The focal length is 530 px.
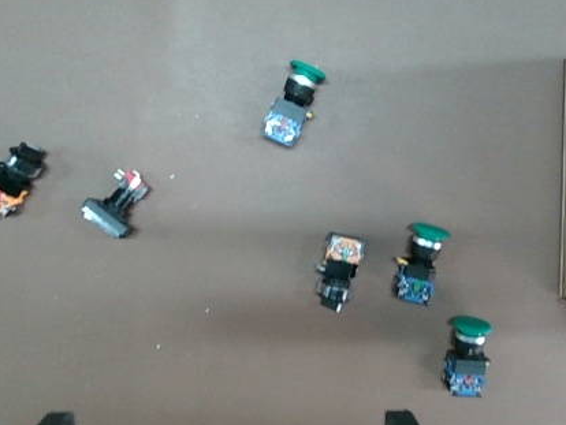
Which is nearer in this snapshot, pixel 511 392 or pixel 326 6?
pixel 326 6

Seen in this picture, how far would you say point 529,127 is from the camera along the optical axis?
54.0cm

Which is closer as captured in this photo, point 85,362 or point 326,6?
point 326,6

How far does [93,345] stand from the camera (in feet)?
1.838

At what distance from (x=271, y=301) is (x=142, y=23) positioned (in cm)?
30.9

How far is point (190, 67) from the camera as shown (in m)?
0.530

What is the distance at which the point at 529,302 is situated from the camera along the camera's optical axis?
56.0 cm

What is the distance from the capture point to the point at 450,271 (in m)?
0.555

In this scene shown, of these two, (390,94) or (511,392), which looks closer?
(390,94)

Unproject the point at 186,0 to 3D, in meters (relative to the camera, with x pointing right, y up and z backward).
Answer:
(-0.095, 0.208, -0.523)

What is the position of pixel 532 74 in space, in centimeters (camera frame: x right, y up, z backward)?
(24.6, 13.6, -53.5)

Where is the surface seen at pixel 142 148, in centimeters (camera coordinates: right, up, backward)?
(-14.3, 6.5, -53.8)

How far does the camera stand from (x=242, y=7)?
525 millimetres

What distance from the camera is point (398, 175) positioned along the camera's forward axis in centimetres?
54.4

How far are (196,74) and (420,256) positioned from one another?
0.288 metres

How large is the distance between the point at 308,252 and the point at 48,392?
0.327 m

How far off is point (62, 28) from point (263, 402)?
1.448ft

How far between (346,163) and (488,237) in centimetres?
16.6

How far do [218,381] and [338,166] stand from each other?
0.869 ft

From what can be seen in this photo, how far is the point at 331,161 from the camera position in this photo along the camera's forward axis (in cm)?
54.2

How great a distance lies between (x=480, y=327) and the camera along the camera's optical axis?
53.7 cm
